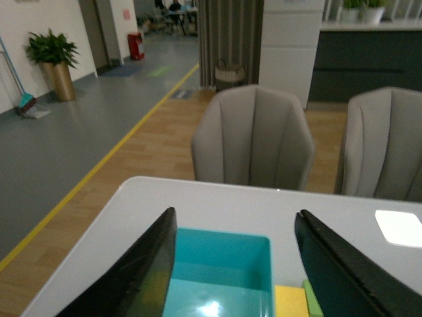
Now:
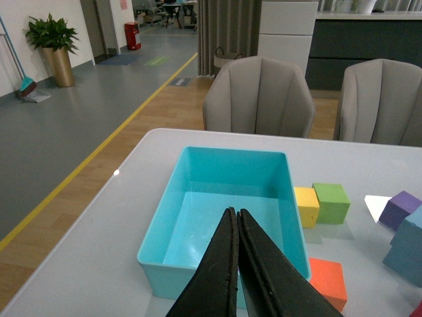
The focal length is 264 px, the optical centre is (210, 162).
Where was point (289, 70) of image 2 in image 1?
[286, 103]
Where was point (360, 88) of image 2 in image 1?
[367, 122]
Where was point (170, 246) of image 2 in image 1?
out of view
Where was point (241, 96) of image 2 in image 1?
[232, 132]
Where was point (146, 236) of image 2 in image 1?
out of view
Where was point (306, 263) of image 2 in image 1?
out of view
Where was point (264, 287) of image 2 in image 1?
on the gripper
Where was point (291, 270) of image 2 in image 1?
on the gripper
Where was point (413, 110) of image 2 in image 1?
out of view
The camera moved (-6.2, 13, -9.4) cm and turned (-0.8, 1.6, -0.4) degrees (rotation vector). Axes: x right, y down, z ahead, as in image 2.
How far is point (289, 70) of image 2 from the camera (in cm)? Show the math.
In image 1: (286, 103)
Lens distortion: small
Corrected for the turn = (286, 103) rotated by (0.8, -1.6, 0.4) degrees = (279, 100)
Disparity in y = 100 − 70 = 30 px
Pixels from centre = 100 − 162 = -62 px
Depth = (focal length × move down − pixels from centre × move ahead) / disparity = (264 × 13 − (-62) × (-9.4)) / 30 = (3432 − 582.8) / 30 = 2849.2 / 30 = 95.0 cm
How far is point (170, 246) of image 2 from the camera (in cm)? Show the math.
In image 1: out of view, so can't triangulate
Estimated depth ≈ 50.8 cm
